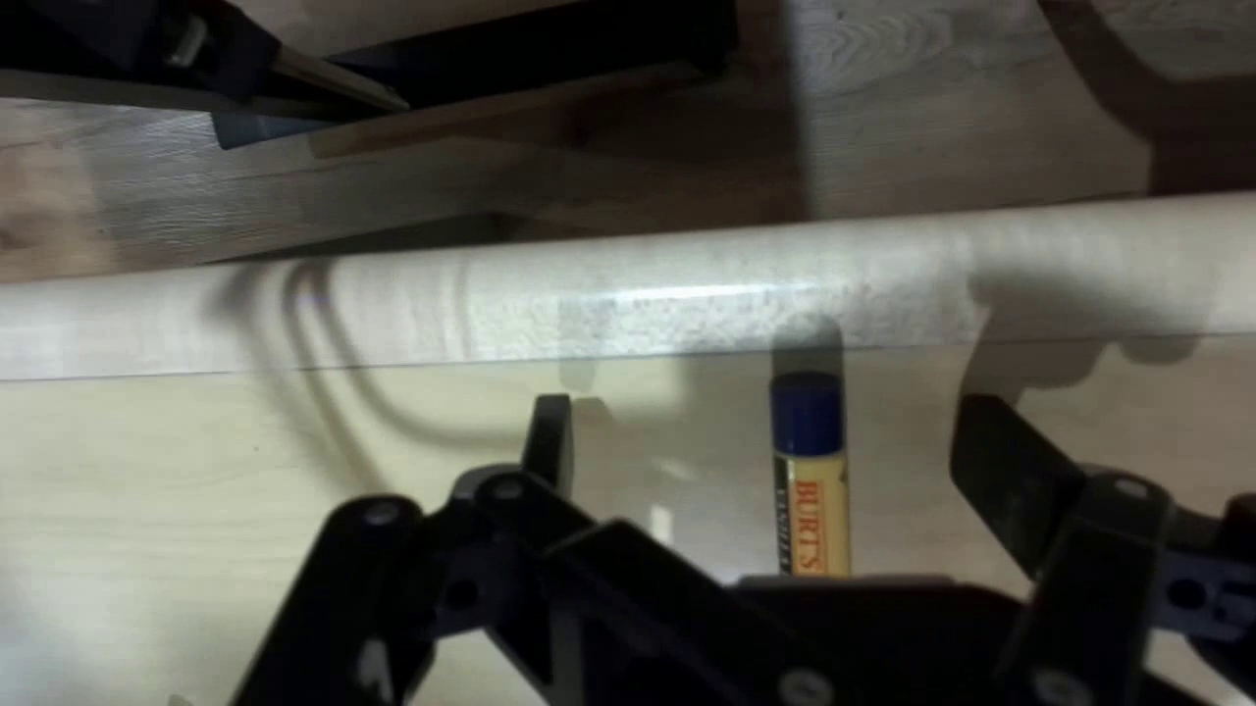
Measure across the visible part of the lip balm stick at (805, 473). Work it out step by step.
Physical span ≈ 1.6 cm
Endpoints: (774, 475), (847, 472)
Span in the image = √((847 − 774)² + (475 − 472)²) = 73 px
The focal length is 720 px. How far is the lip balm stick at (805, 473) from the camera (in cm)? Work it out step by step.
Depth = focal length × physical span / span in the image = 720 × 1.6 / 73 = 15.8 cm
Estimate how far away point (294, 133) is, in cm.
92.6
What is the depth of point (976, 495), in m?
0.15
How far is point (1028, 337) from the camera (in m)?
0.16
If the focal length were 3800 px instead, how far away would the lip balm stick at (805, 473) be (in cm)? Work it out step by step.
Depth = focal length × physical span / span in the image = 3800 × 1.6 / 73 = 83.3 cm
